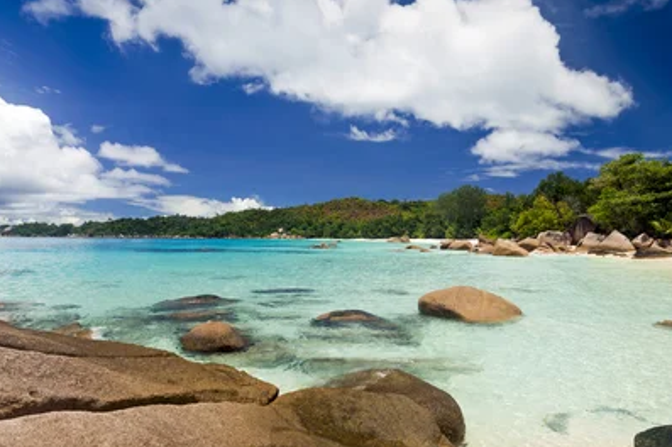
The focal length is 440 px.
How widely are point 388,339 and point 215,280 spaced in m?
18.8

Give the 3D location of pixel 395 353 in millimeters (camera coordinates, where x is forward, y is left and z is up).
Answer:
(10602, -1444, -3234)

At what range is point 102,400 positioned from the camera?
13.2 ft

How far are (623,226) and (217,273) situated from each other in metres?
55.5

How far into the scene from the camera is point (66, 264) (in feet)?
137

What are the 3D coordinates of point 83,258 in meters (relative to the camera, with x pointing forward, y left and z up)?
(55.12, 32.49, -4.70)

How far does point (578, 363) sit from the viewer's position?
9.82 m

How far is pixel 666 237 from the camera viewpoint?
56.4 m

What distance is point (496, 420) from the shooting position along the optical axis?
6.87 meters

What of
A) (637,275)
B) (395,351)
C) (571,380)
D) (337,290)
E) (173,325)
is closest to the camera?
(571,380)

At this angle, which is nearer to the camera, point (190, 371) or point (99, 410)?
point (99, 410)

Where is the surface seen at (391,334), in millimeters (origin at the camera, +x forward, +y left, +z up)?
(12424, -1589, -3244)

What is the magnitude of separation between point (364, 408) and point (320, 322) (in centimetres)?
896

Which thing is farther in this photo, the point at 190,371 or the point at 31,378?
the point at 190,371

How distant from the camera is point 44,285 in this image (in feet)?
80.5

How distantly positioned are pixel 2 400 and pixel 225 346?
7111 mm

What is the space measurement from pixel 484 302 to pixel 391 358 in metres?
5.37

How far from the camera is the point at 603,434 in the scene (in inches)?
251

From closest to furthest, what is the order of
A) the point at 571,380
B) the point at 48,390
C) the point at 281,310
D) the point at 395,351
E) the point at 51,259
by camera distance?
1. the point at 48,390
2. the point at 571,380
3. the point at 395,351
4. the point at 281,310
5. the point at 51,259

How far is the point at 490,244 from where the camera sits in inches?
2402

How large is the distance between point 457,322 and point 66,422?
1211 centimetres

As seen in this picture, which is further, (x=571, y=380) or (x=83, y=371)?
(x=571, y=380)

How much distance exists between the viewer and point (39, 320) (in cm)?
1429
